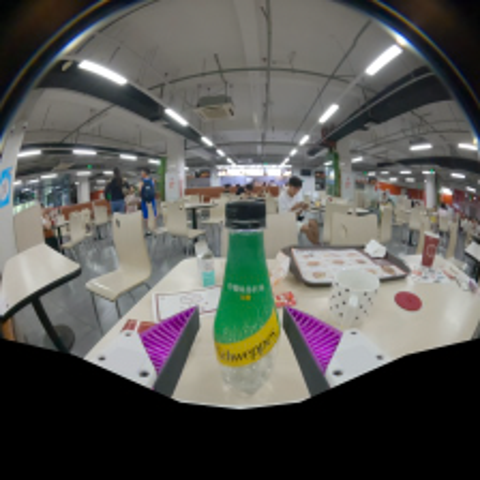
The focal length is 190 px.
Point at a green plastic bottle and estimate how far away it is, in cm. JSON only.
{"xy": [247, 326], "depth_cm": 13.5}
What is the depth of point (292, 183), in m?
2.403
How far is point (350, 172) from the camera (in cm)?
542.7
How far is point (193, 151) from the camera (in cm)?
697.6
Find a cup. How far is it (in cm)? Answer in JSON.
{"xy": [354, 303], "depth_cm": 23.9}
